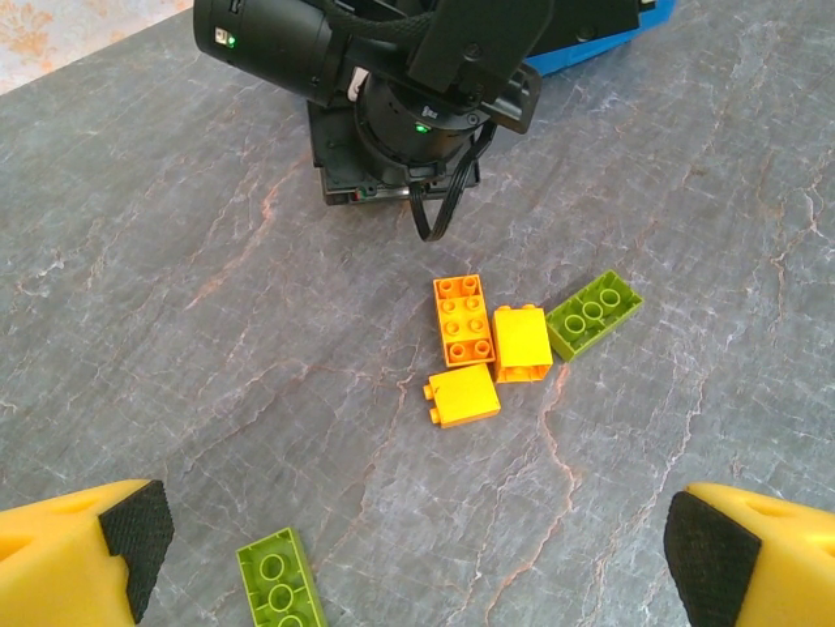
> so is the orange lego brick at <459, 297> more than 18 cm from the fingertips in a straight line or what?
Yes
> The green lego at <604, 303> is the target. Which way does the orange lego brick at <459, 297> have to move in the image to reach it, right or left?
Right
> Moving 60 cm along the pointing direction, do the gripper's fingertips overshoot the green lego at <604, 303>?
Yes
